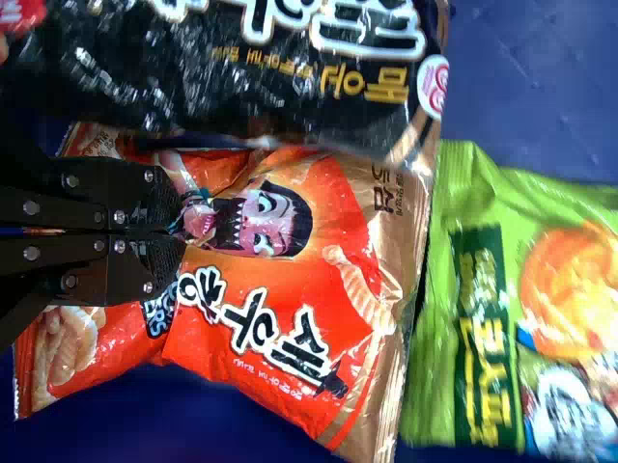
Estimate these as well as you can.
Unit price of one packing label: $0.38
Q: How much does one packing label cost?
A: One packing label costs $0.38.
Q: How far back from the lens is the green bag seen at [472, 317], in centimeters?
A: 19.7 cm
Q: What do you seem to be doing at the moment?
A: Picking up a snack bag
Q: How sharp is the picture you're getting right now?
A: Somewhat soft and blurry
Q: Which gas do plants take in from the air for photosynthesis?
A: Carbon dioxide
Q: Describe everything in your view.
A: Several shiny snack bags with Korean writing lie on a dark blue surface. A black bag is at the top, red-orange bags are in the middle and a green one is on the right. My dark gripper reaches in from the left and its tips are at a red-orange bag.
